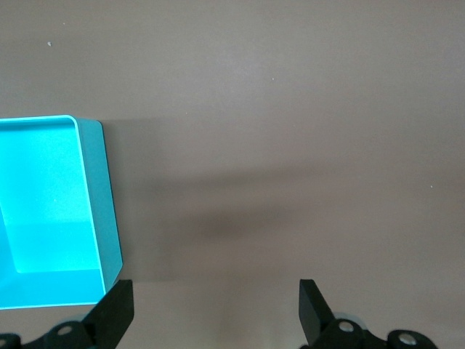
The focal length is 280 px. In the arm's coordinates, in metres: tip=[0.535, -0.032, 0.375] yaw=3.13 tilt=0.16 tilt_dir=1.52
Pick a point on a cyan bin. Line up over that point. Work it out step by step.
Cyan bin: at (102, 189)
Going straight down, the gripper lands at: (229, 161)
Error right in the image ≈ -0.228 m
Error up in the image ≈ -0.036 m
Image right, in the arm's axes = (cos(yaw), sin(yaw)) = (cos(3.13), sin(3.13)) = (-1.000, 0.012)
Image up, in the arm's axes = (-sin(yaw), cos(yaw)) = (-0.012, -1.000)
Move = error right × image right + error up × image up = -0.228 × (-1.000, 0.012) + (-0.036) × (-0.012, -1.000) = (0.228, 0.033) m
New position = tip + move = (0.535, -0.032) + (0.228, 0.033) = (0.763, 0.001) m
Distance to move = √(0.228² + 0.033²) = 0.230 m
Lined up already (within 0.02 m)? 0.230 ≥ 0.02, so no
